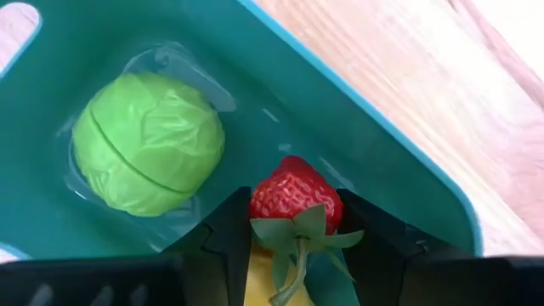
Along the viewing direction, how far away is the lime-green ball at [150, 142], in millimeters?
85 mm.
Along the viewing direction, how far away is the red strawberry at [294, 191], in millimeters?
83 mm.
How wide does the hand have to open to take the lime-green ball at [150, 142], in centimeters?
4.5 cm.
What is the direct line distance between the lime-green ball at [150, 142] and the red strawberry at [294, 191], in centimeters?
4.7 cm.
